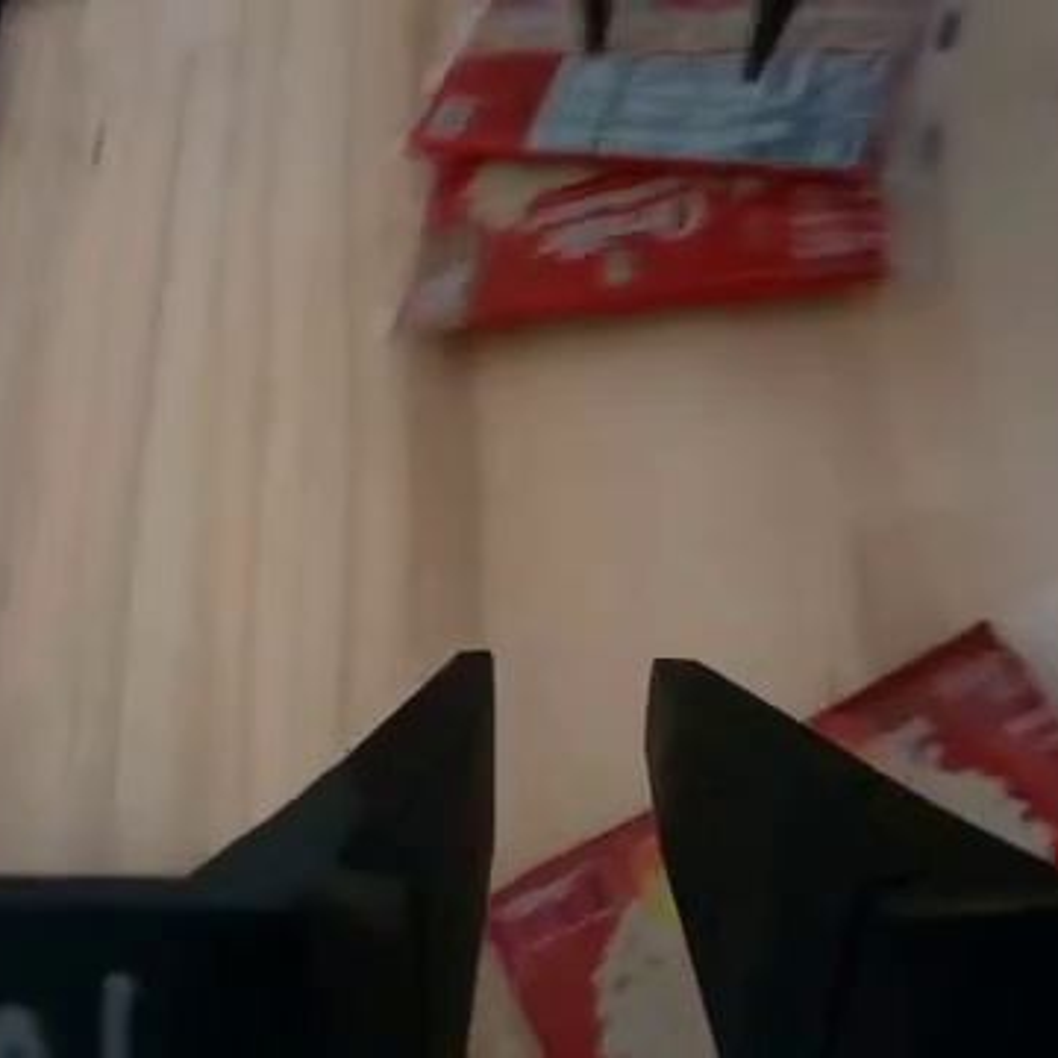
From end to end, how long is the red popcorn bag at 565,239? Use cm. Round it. 16 cm.
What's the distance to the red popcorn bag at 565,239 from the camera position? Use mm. 314 mm.
